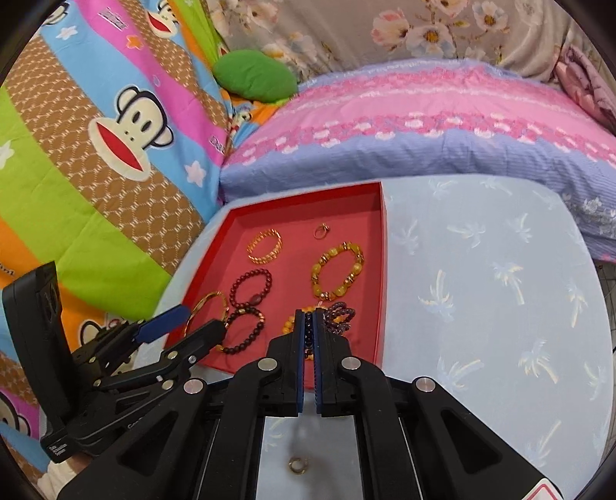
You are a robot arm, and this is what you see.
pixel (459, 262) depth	22.4 cm
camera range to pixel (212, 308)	31.5 cm
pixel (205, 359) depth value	26.3 cm
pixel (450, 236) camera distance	24.6 cm
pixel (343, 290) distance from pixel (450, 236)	14.3 cm
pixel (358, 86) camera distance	65.8 cm
